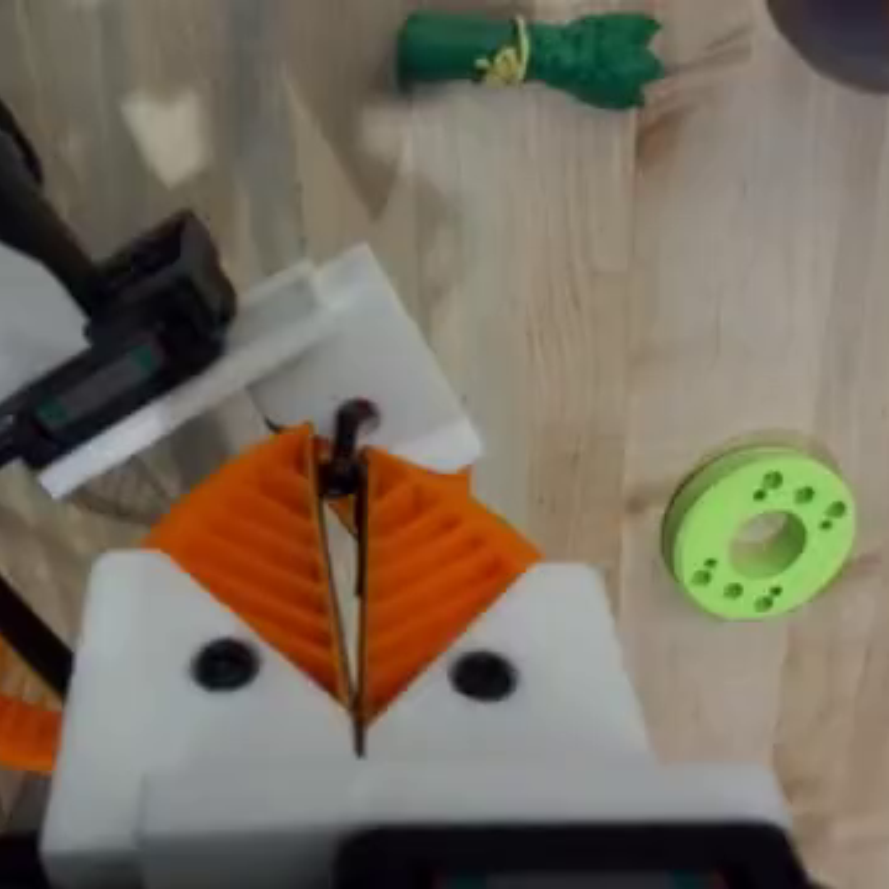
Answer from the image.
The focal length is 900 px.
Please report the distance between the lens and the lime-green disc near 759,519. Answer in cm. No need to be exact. ~44 cm
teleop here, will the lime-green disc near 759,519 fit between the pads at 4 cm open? no
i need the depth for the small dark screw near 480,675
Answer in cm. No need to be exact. ~14 cm
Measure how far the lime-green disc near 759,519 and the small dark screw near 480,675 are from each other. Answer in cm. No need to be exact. ~35 cm
